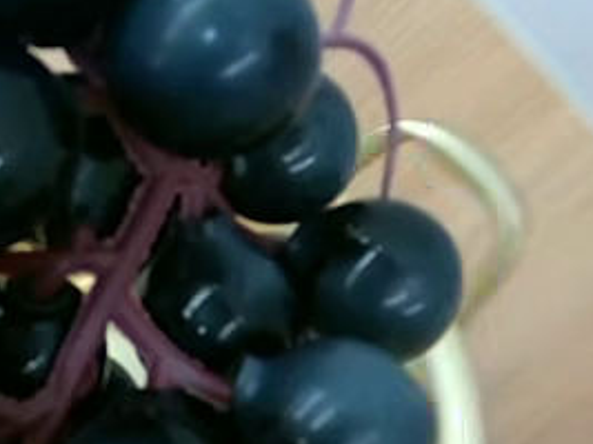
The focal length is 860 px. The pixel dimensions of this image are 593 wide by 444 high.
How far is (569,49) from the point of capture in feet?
1.119

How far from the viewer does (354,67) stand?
0.335 m

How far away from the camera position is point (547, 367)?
312 mm

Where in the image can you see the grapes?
(74, 334)

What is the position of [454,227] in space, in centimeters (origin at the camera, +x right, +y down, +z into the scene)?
(5.5, 0.3, 32.2)

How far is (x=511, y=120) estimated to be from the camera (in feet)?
1.115

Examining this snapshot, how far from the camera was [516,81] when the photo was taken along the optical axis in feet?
1.132

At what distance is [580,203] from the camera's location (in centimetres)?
33.4

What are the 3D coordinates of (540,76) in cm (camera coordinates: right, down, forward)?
(8.8, -5.2, 34.8)

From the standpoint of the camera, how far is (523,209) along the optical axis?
1.081ft

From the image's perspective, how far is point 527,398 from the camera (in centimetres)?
30.7
